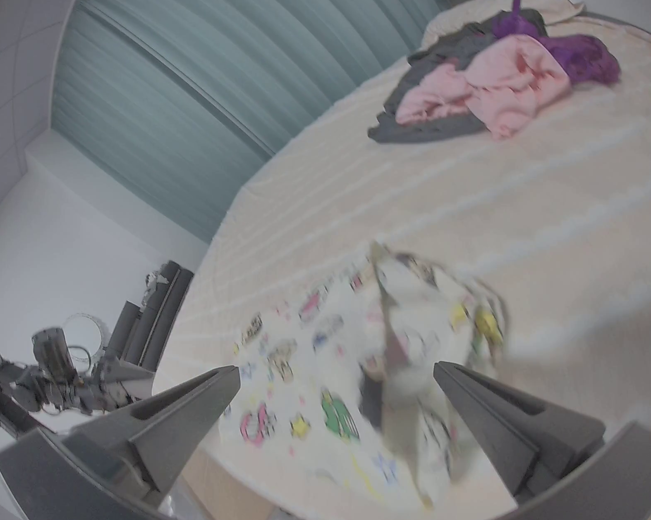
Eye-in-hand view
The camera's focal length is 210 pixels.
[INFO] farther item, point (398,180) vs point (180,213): point (180,213)
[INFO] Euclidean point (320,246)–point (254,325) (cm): 16.3
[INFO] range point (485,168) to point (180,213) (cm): 275.1
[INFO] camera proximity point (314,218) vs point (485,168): point (485,168)
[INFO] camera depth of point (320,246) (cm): 35.5
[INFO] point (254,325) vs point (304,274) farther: point (304,274)
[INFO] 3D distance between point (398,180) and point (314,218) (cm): 18.2
